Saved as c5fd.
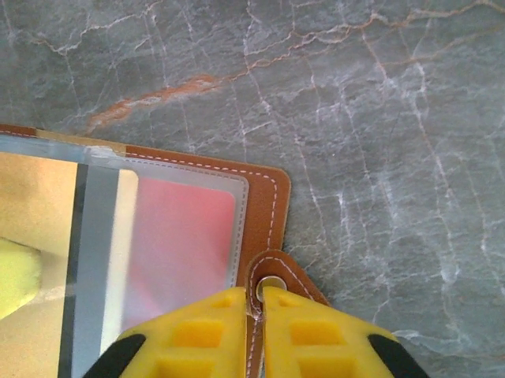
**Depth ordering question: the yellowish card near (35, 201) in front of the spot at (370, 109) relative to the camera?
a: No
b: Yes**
a: No

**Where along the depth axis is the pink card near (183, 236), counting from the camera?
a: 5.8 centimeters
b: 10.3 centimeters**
b: 10.3 centimeters

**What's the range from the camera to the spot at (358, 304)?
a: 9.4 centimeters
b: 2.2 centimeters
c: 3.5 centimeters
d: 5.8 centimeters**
a: 9.4 centimeters

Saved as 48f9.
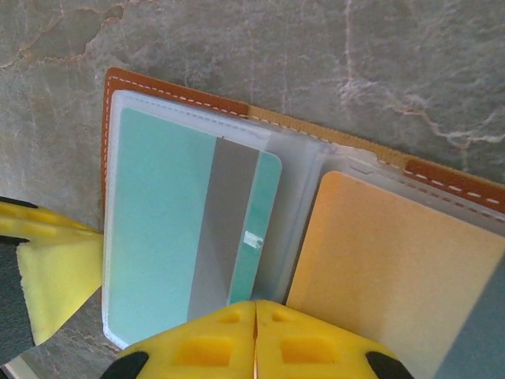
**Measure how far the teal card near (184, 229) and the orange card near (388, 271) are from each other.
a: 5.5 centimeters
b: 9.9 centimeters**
a: 5.5 centimeters

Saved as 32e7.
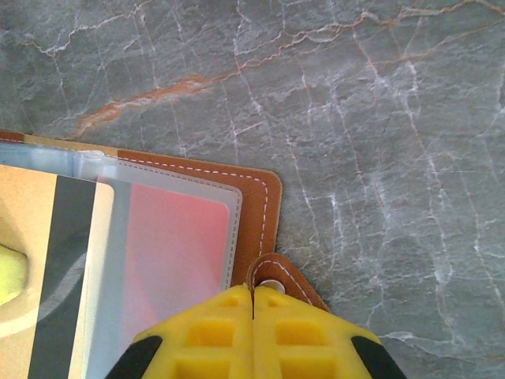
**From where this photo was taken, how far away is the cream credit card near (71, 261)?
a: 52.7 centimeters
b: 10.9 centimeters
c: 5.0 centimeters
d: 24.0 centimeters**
b: 10.9 centimeters

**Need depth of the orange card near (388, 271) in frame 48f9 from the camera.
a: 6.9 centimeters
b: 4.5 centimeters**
a: 6.9 centimeters

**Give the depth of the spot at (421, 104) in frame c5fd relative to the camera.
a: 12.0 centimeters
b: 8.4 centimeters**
b: 8.4 centimeters

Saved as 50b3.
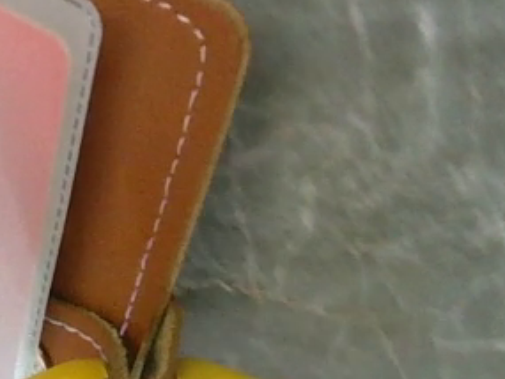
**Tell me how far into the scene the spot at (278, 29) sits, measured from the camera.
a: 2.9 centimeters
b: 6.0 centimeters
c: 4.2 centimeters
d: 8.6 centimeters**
d: 8.6 centimeters

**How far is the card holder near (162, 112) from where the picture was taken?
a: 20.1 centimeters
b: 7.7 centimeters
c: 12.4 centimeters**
b: 7.7 centimeters

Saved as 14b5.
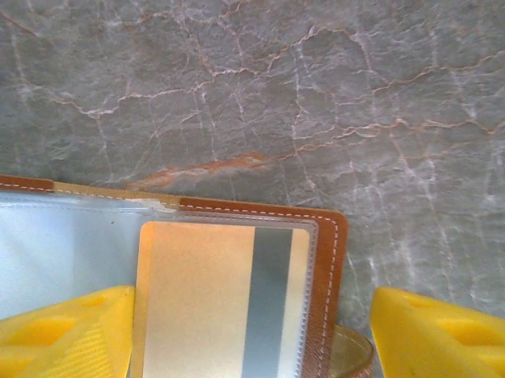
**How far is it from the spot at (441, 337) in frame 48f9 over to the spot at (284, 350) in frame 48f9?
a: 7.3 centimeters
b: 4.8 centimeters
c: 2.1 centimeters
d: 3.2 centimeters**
d: 3.2 centimeters

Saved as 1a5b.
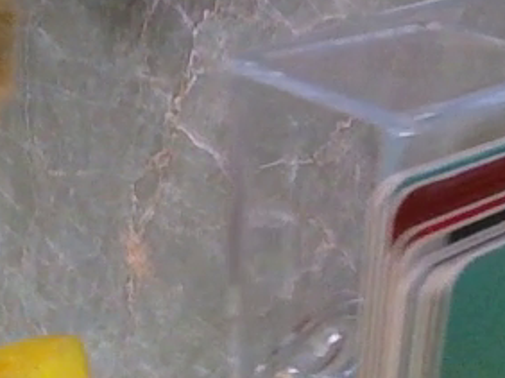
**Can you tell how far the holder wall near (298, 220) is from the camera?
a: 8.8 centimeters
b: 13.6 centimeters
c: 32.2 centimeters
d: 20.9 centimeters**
d: 20.9 centimeters

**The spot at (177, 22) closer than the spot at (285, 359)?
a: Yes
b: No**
a: Yes

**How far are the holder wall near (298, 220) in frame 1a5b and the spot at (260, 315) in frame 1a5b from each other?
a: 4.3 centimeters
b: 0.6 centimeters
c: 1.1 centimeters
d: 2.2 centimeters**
a: 4.3 centimeters

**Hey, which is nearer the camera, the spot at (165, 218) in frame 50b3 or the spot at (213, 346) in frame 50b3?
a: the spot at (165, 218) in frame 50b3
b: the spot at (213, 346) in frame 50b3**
a: the spot at (165, 218) in frame 50b3

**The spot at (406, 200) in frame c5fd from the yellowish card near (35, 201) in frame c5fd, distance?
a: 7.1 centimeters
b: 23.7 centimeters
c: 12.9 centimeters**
c: 12.9 centimeters

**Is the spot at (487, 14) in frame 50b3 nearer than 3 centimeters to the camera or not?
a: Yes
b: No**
b: No

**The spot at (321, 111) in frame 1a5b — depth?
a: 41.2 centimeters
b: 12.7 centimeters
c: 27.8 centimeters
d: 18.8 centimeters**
d: 18.8 centimeters

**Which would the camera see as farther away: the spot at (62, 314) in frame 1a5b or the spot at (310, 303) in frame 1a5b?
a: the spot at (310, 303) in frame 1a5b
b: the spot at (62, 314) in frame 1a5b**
b: the spot at (62, 314) in frame 1a5b

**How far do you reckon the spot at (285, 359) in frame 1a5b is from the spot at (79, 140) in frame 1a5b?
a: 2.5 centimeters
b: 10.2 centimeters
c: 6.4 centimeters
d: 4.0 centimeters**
b: 10.2 centimeters

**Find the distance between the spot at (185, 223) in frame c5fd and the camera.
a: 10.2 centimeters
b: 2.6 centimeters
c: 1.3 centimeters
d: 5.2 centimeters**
a: 10.2 centimeters

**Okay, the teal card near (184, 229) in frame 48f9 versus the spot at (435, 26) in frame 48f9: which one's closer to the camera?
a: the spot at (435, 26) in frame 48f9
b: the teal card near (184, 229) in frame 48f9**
a: the spot at (435, 26) in frame 48f9

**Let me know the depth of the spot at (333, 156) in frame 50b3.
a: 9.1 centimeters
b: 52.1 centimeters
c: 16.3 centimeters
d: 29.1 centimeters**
a: 9.1 centimeters

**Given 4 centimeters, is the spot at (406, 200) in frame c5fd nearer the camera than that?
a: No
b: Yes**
a: No

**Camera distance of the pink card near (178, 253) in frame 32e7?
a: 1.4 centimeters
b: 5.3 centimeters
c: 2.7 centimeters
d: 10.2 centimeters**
d: 10.2 centimeters

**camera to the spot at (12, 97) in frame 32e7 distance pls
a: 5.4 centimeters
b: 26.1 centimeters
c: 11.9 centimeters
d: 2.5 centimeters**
c: 11.9 centimeters

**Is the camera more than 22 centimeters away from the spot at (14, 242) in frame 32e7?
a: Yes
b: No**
b: No

